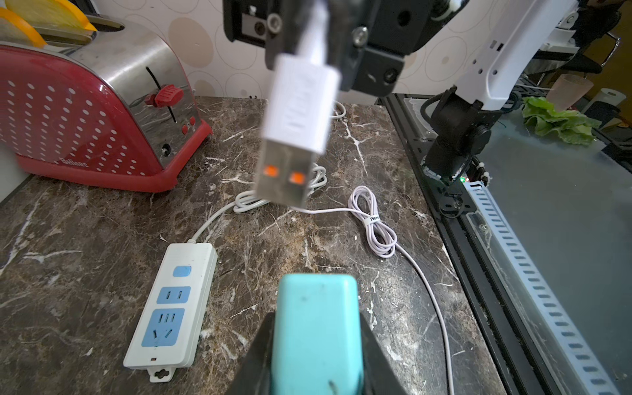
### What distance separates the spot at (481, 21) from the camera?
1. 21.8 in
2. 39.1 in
1.

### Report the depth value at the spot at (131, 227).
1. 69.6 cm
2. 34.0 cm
2.

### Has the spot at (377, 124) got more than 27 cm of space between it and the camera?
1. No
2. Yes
2.

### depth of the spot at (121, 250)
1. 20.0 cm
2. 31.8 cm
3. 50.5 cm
2.

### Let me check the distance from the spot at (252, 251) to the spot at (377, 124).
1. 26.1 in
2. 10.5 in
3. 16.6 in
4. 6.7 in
3.

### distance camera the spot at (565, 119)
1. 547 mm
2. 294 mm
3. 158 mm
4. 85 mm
1.

